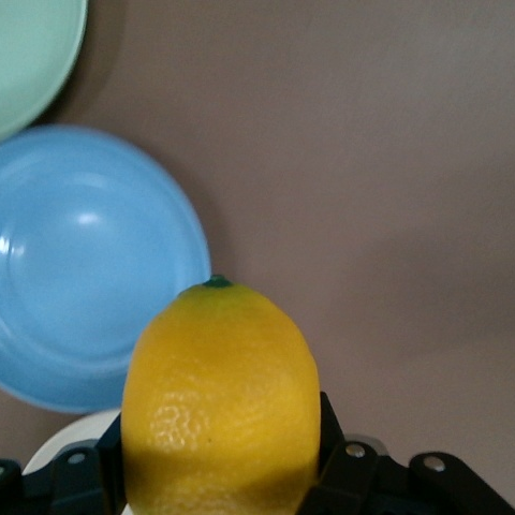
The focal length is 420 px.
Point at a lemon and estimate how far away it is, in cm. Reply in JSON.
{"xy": [221, 401], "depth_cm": 10.3}
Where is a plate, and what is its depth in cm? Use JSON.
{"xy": [65, 238], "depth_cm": 28.9}
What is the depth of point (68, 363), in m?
0.30
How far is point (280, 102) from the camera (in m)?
0.28
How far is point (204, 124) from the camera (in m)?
0.28
